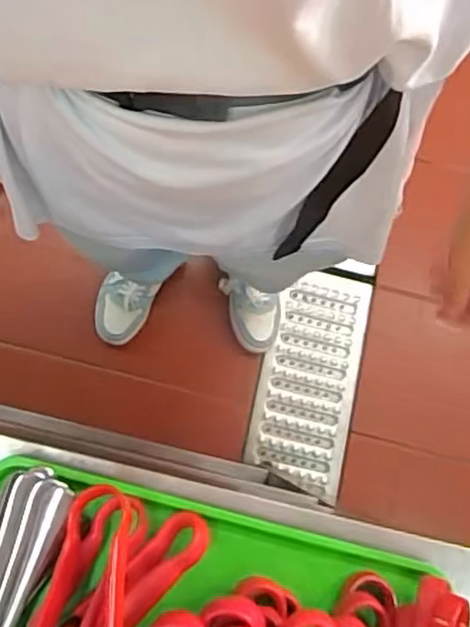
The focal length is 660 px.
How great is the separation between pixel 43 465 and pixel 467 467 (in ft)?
3.512

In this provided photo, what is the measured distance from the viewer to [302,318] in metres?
1.357

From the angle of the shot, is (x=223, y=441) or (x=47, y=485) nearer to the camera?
(x=47, y=485)

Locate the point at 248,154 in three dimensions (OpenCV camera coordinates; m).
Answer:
(0.007, -0.090, 0.367)

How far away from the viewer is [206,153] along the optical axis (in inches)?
14.25

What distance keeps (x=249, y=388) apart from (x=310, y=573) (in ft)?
2.621

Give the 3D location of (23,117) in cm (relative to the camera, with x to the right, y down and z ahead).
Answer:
(-12.7, -11.8, 37.8)

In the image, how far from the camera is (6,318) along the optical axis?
51.72 inches

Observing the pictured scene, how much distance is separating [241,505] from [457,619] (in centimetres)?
16.9

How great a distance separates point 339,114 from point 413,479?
1.137 meters

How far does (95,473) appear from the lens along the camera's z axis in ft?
1.698

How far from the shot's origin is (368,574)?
0.533m

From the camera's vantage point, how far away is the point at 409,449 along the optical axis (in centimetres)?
139.4

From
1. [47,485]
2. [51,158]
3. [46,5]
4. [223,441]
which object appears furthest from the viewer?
[223,441]

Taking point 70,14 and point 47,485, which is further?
point 47,485

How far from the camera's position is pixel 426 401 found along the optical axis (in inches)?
55.62

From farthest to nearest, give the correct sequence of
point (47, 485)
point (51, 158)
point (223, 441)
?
point (223, 441) → point (47, 485) → point (51, 158)

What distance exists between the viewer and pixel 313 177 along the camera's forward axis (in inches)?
16.50

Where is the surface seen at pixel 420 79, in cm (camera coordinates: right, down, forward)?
(9.5, -12.0, 33.7)

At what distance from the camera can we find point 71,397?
51.30 inches

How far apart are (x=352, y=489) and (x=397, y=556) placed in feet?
2.793

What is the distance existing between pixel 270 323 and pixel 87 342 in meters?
0.378
